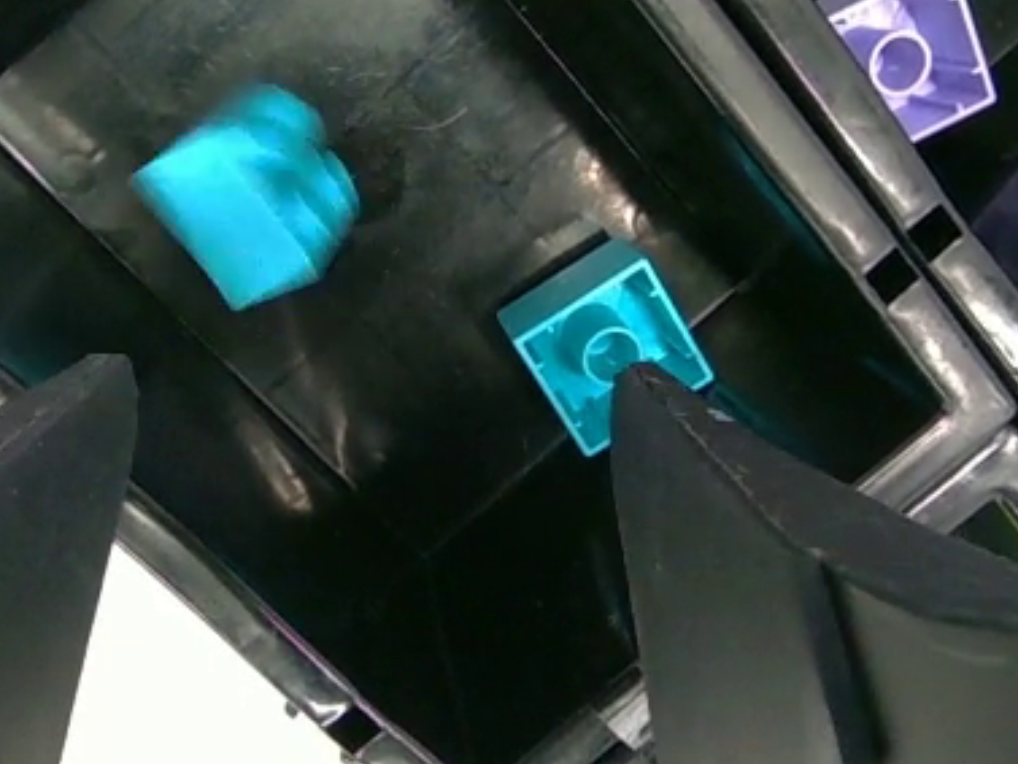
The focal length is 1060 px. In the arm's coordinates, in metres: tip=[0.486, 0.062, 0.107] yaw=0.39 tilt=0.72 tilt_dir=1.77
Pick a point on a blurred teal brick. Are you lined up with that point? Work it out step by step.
Blurred teal brick: pixel (247, 198)
Where the gripper would land if it went straight down: (317, 275)
Gap right in the picture ≈ -0.015 m
Gap up in the picture ≈ 0.022 m
Picture right, in the arm's axes = (cos(yaw), sin(yaw)) = (cos(0.39), sin(0.39)) = (0.925, 0.380)
Picture up, in the arm's axes = (-sin(yaw), cos(yaw)) = (-0.380, 0.925)
Move = gap right × picture right + gap up × picture up = -0.015 × (0.925, 0.380) + 0.022 × (-0.380, 0.925) = (-0.022, 0.015) m
Target = tip + move = (0.486, 0.062) + (-0.022, 0.015) = (0.464, 0.077) m
Distance to move = √((-0.022)² + 0.015²) = 0.027 m
Lined up (within 0.02 m)? 0.027 ≥ 0.02, so no
